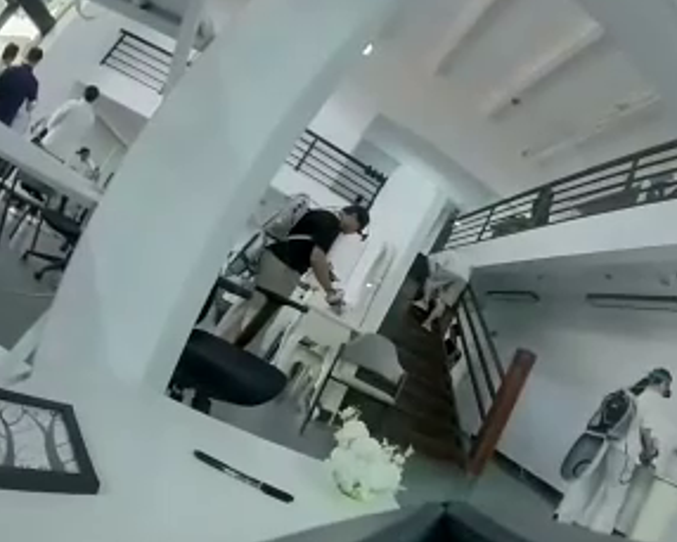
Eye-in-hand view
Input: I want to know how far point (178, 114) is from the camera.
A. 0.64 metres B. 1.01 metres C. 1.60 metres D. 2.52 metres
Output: A
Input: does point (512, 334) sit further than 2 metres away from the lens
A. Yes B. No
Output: A
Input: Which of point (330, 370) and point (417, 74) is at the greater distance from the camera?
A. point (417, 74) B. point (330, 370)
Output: A
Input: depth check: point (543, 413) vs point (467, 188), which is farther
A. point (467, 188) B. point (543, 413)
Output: A
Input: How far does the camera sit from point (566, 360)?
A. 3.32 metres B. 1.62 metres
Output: A
